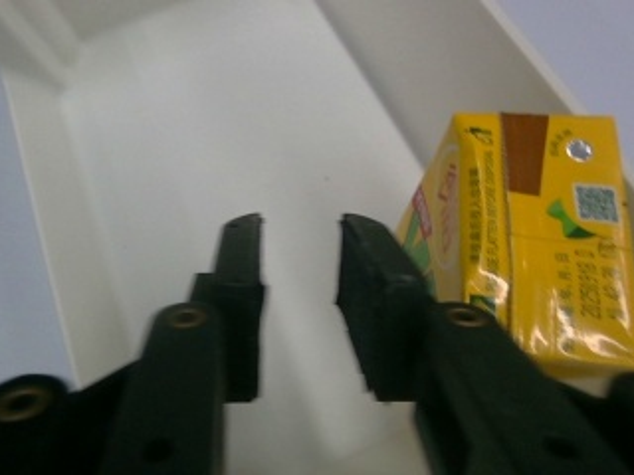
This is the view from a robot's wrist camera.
What's the distance to the tray floor seen at [185, 119] from the camera position in meters? Tell me briefly. I'd estimate 0.243 m.
Depth estimate for the carton seen at [539, 246], please. (in meters) Tell me briefly. About 0.104 m.
Compute the norm of the vector from pixel [278, 125] to the carton seen at [539, 246]. (in meters) Tell me briefly. Looks like 0.168 m.
Identify the one closer to the camera: pixel [430, 204] or pixel [363, 266]. Tell me briefly. It looks like pixel [363, 266] is nearer.
